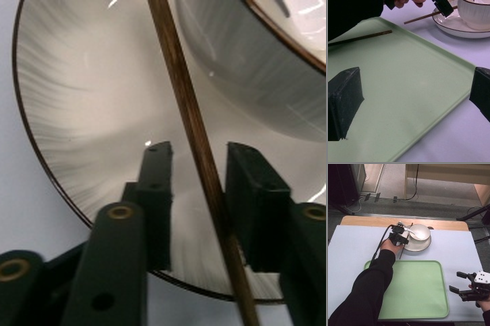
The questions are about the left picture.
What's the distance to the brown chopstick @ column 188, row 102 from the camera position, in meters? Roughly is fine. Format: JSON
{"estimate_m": 0.09}

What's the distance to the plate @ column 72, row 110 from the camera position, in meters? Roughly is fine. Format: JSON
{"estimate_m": 0.12}

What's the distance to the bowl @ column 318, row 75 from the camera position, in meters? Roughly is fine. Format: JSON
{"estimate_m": 0.07}

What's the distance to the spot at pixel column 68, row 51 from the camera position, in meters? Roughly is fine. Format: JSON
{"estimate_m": 0.12}

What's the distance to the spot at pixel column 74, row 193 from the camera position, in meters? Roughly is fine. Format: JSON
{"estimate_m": 0.09}

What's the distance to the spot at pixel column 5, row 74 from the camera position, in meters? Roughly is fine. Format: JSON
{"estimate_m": 0.13}

